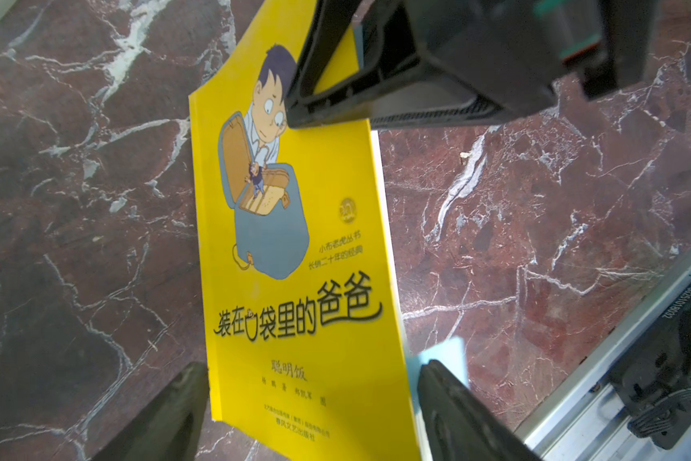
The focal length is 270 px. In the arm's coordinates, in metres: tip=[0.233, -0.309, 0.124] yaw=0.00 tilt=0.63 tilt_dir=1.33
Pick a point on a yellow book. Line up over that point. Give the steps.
Yellow book: at (294, 236)
Going straight down, the gripper lands at: (303, 351)
Gap right in the picture ≈ -0.004 m
Gap up in the picture ≈ 0.047 m
Picture right, in the arm's axes = (cos(yaw), sin(yaw)) = (cos(0.00), sin(0.00)) = (1.000, 0.000)
Picture up, in the arm's axes = (-sin(yaw), cos(yaw)) = (0.000, 1.000)
Move = gap right × picture right + gap up × picture up = -0.004 × (1.000, 0.000) + 0.047 × (0.000, 1.000) = (-0.004, 0.047) m
Goal = tip + move = (0.233, -0.309) + (-0.004, 0.047) = (0.229, -0.262) m
Distance to move = √((-0.004)² + 0.047²) = 0.047 m
Lined up to begin with (within 0.02 m)? 0.047 ≥ 0.02, so no
